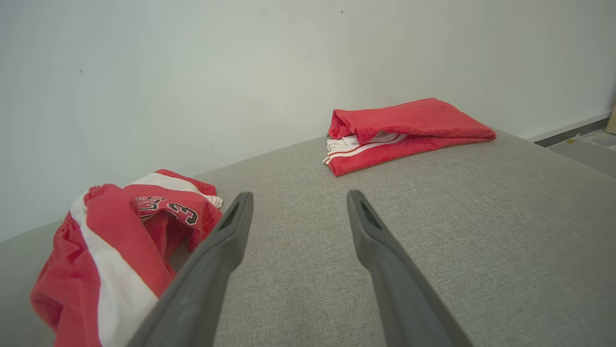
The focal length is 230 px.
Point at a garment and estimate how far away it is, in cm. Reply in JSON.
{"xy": [379, 135], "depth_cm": 32.1}
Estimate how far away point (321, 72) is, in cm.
54.7
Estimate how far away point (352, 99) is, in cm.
58.7
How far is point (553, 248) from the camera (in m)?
0.169
